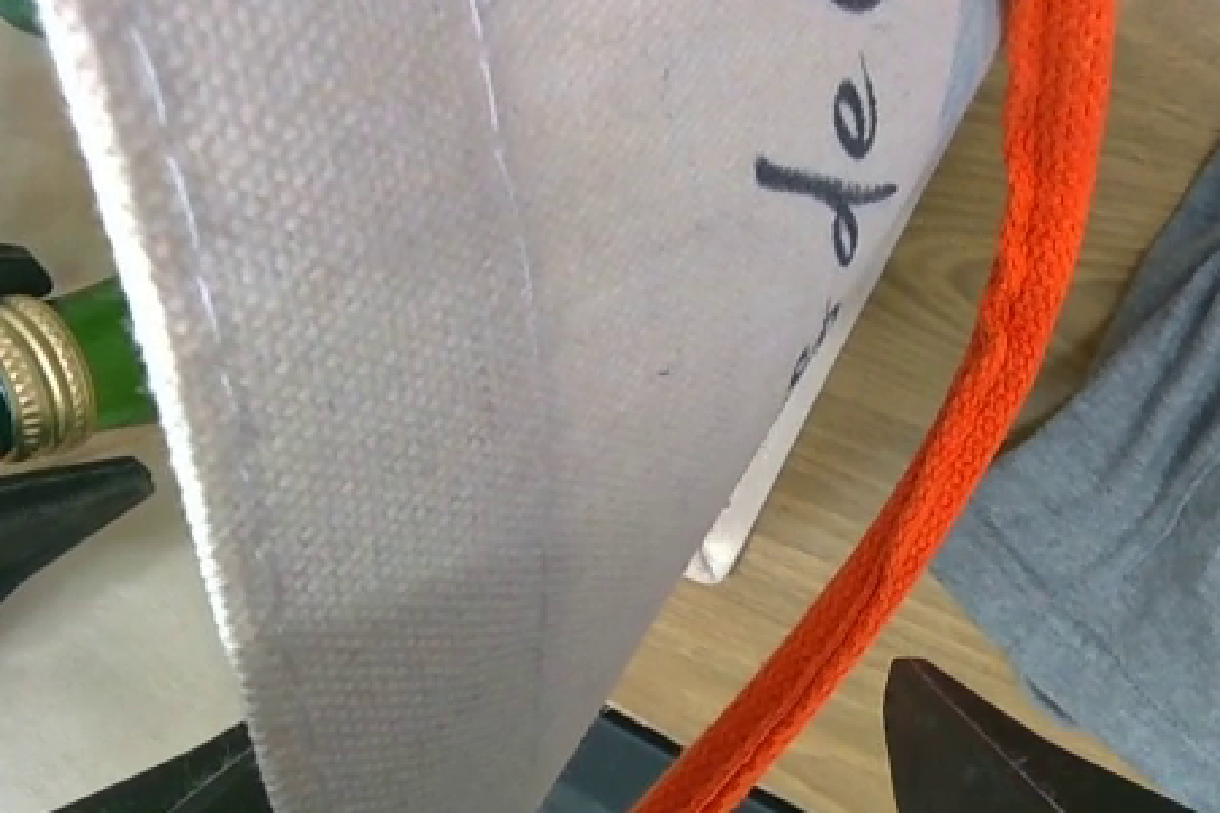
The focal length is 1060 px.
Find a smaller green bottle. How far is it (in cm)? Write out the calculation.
Pixel: (31, 376)
Edges: (13, 294), (55, 451)
Span in the image = √((55 - 13)² + (451 - 294)²) = 163 px
True span ≈ 2.7 cm
Depth = focal length × true span / span in the image = 1060 × 2.7 / 163 = 17.6 cm
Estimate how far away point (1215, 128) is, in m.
0.236
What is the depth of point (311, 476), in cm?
6.3
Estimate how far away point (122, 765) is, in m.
0.193
